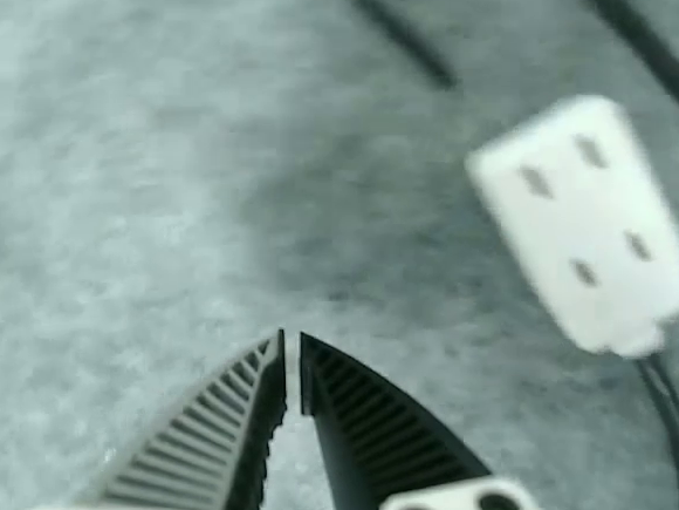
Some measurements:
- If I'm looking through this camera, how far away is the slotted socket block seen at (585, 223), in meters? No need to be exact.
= 0.11
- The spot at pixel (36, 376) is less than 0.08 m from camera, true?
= no
